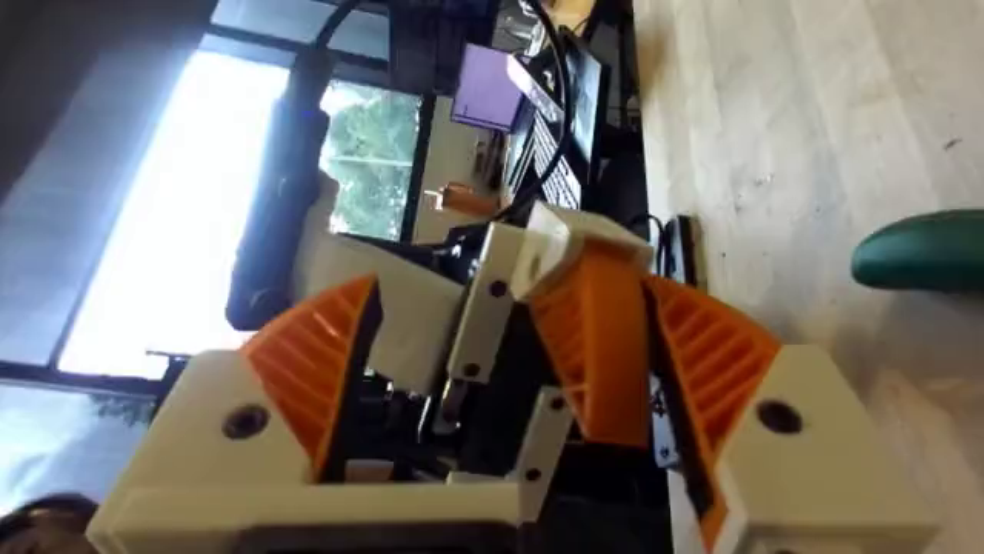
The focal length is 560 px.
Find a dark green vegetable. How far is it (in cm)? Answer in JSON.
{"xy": [923, 253], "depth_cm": 21.3}
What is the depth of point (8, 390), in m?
1.787
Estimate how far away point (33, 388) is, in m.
1.807
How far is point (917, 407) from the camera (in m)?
0.239
